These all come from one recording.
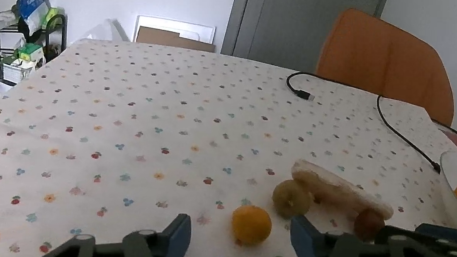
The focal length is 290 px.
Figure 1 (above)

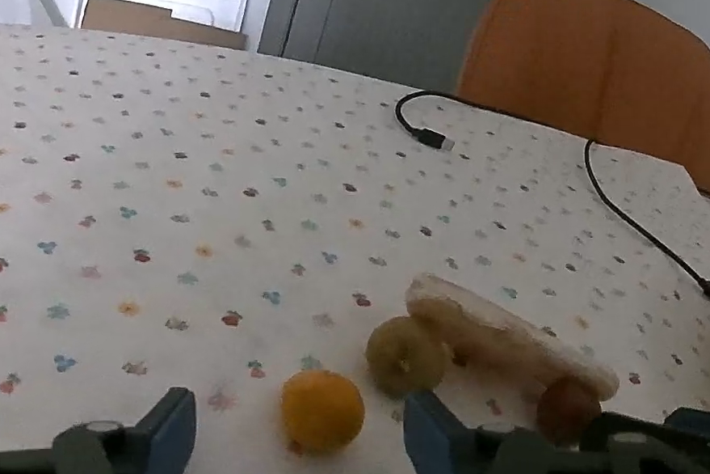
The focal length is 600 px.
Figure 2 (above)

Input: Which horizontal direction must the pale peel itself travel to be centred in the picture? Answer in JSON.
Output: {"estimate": "left"}
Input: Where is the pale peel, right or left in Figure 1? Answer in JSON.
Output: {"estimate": "right"}
